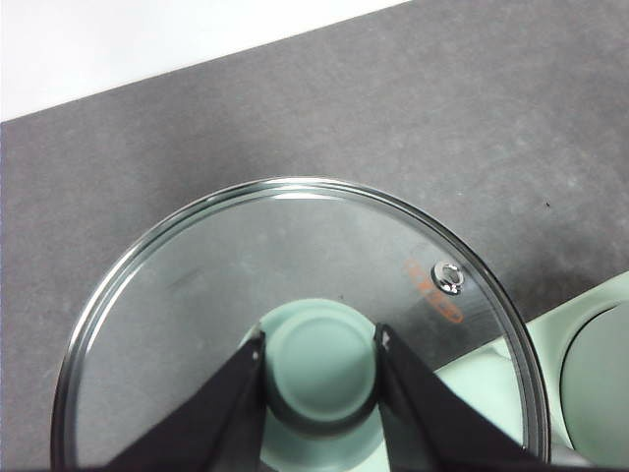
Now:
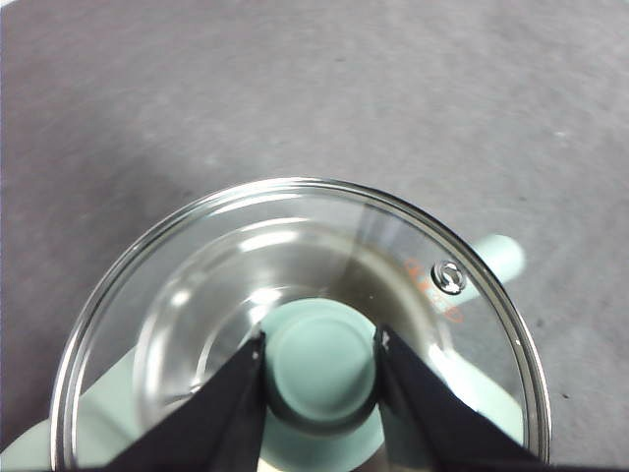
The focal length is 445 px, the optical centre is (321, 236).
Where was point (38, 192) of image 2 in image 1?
[425, 161]
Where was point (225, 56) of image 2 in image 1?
[598, 92]
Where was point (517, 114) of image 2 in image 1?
out of view
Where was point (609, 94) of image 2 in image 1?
out of view
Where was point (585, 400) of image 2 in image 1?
out of view
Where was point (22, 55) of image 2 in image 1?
[425, 43]
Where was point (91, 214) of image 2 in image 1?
[465, 194]
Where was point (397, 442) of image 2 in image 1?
on the gripper
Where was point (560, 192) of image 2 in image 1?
out of view
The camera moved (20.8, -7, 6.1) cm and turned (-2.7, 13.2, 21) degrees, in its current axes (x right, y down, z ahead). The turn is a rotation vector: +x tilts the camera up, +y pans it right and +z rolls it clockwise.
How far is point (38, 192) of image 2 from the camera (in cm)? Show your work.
Same point in image 1: (425, 161)
Lens distortion: small
Corrected for the turn = (425, 161) rotated by (2.7, -13.2, -21) degrees = (286, 128)
Parallax in x = 286 - 38 = 248 px
Pixels from centre = 286 - 321 = -35 px
Depth = (focal length · move right - pixels from centre · move ahead) / parallax = (445 · 20.8 - (-35) · 6.1) / 248 = (9256 - (-213.5)) / 248 = 9469.5 / 248 = 38.2 cm
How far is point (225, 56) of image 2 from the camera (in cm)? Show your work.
Same point in image 1: (598, 92)
Lens distortion: small
Corrected for the turn = (598, 92) rotated by (2.7, -13.2, -21) degrees = (412, 17)
Parallax in x = 412 - 225 = 187 px
Pixels from centre = 412 - 321 = 91 px
Depth = (focal length · move right - pixels from centre · move ahead) / parallax = (445 · 20.8 - 91 · 6.1) / 187 = (9256 - 555.1) / 187 = 8700.9 / 187 = 46.5 cm
